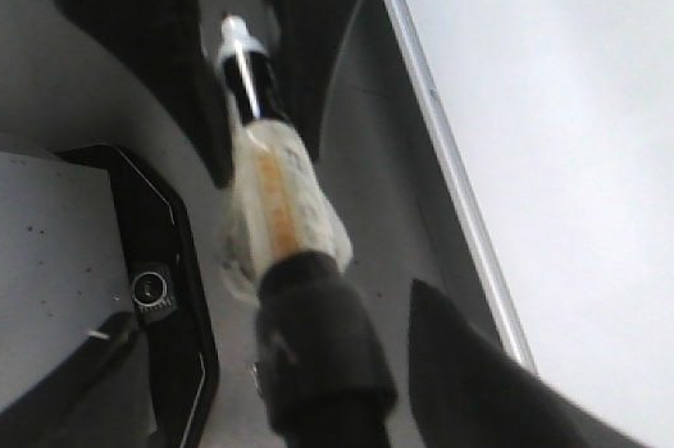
> How far do I need to slide sideways to line up with the tape-wrapped marker at (274, 200)?
0.1 in left
> If the hand keeps moving straight where it points, how far until the fingertips are level with the tape-wrapped marker at (274, 200)?
0.8 in
